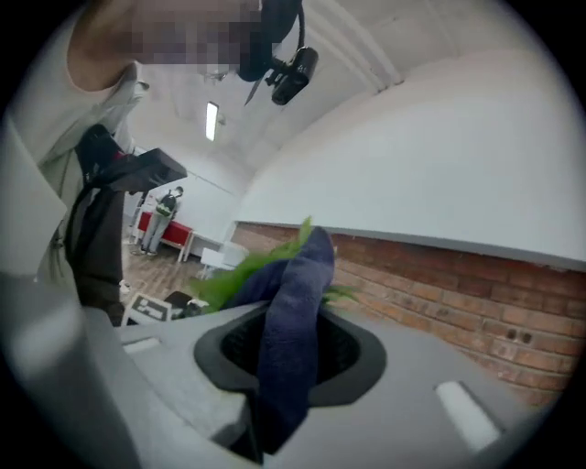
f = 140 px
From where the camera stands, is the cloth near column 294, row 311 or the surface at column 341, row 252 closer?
The cloth near column 294, row 311
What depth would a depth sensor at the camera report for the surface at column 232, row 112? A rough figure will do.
1.82 m
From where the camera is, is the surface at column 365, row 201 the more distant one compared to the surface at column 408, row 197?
Yes
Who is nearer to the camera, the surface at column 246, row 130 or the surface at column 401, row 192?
The surface at column 401, row 192
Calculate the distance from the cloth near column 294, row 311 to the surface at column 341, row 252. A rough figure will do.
0.73 m
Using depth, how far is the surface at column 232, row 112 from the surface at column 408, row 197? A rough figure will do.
2.83 m
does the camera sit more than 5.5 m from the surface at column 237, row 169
No
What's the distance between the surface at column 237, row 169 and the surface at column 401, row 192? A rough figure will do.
3.45 m
